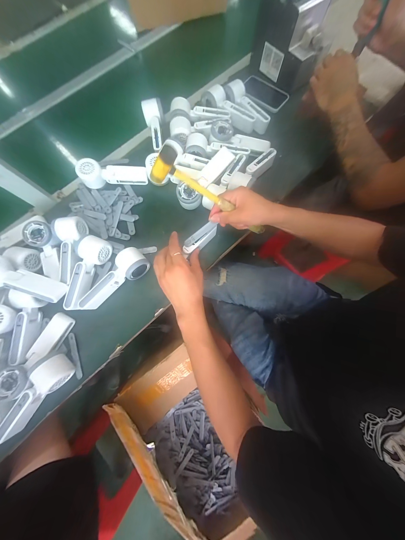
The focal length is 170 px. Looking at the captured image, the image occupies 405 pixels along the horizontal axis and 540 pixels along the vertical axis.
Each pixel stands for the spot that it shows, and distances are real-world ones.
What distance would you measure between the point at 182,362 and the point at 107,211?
19.56 inches

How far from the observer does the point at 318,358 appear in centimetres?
49.1

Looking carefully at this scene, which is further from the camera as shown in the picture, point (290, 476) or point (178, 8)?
point (178, 8)

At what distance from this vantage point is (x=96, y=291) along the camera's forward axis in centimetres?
36.8

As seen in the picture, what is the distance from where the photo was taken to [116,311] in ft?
1.349

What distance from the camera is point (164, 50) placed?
69.3cm

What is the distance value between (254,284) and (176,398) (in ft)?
1.505

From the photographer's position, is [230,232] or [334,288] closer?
[230,232]

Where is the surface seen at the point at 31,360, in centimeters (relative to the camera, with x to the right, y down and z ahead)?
(-34.4, 18.1, 35.1)

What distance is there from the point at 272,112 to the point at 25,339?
2.809ft

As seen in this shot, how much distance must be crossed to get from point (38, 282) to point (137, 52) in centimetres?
91.3

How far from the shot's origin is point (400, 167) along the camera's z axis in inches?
13.92

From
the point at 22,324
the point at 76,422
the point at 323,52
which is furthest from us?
the point at 76,422

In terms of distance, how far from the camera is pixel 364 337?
0.460 meters

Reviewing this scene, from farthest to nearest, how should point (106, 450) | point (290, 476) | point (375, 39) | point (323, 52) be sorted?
point (106, 450) → point (323, 52) → point (375, 39) → point (290, 476)

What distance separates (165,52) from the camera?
0.700m

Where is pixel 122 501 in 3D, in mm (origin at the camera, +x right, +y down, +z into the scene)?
(-252, 728, 549)

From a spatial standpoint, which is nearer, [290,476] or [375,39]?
[290,476]

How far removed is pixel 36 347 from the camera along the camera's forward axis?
35.7cm

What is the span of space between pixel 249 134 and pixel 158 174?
39.7 cm

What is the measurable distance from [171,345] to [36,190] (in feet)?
1.805

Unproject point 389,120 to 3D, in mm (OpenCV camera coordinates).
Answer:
(884, -709, 826)

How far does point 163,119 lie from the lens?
503 mm
